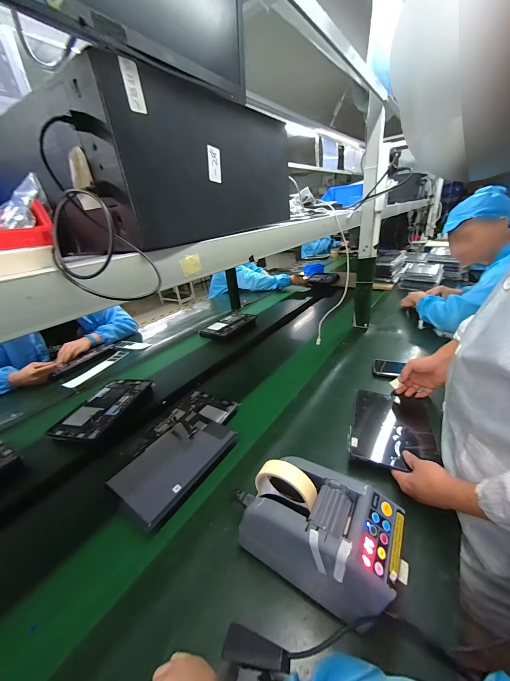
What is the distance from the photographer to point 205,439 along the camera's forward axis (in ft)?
1.978

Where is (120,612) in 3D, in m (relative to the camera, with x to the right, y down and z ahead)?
(-0.187, 0.378, 0.361)

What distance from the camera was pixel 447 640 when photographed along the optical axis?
1.037 feet

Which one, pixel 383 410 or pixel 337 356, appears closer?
pixel 383 410

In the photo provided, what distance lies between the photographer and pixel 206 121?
1.114 feet

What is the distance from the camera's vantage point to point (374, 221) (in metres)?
0.914

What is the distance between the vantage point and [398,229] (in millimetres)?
2259

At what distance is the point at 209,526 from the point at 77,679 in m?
0.214

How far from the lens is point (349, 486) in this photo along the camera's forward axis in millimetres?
368

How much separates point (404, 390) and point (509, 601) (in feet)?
1.352

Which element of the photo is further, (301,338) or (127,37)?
(301,338)

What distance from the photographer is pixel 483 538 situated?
393mm

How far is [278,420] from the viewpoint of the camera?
667 mm

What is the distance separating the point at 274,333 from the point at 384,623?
3.962 feet

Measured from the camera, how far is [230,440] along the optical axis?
0.589 metres

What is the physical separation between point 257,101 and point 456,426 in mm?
793

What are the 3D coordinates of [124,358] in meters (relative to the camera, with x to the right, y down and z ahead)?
(-0.563, 0.077, 1.119)

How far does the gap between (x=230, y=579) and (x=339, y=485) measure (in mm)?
237

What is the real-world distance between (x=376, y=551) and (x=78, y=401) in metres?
0.928

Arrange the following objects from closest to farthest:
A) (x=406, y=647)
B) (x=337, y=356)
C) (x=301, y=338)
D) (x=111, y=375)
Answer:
(x=406, y=647) < (x=337, y=356) < (x=111, y=375) < (x=301, y=338)

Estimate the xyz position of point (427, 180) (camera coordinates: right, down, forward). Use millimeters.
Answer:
(1311, -1215, 1979)

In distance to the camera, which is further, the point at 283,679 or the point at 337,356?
the point at 337,356

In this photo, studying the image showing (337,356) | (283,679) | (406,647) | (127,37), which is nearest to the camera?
(283,679)
